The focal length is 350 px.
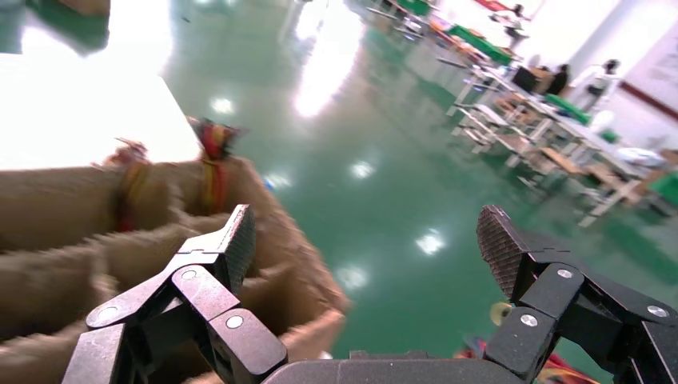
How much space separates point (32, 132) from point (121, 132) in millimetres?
150

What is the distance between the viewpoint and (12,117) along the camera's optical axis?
667mm

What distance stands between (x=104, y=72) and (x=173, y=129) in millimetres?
244

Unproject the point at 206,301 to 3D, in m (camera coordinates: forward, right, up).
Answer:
(0.089, -0.034, -0.027)

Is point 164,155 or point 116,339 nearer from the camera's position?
point 116,339

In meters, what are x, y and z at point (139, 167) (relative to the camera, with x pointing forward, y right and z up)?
(0.406, -0.237, 0.033)

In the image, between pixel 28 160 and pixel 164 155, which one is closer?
pixel 28 160

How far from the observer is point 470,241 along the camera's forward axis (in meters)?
2.795

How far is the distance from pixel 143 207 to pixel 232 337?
41.8 cm

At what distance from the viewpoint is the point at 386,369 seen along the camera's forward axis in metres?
0.065

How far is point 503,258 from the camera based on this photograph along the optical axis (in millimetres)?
123

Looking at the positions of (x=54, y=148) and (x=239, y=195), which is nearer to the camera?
(x=239, y=195)

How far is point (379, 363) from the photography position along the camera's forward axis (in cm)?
6.6

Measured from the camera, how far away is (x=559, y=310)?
8.5 cm

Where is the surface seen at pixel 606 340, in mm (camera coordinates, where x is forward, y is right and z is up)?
(91, 70, -38)

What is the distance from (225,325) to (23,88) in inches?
37.19

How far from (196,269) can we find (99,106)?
34.90 inches

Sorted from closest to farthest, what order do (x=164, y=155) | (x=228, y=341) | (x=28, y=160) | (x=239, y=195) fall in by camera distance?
1. (x=228, y=341)
2. (x=239, y=195)
3. (x=28, y=160)
4. (x=164, y=155)

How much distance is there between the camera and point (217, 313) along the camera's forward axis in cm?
8.5

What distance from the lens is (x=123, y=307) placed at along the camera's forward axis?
0.087 meters

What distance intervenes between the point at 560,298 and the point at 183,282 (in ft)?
0.329

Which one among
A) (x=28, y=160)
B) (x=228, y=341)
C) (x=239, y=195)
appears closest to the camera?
(x=228, y=341)

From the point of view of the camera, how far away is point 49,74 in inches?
30.98
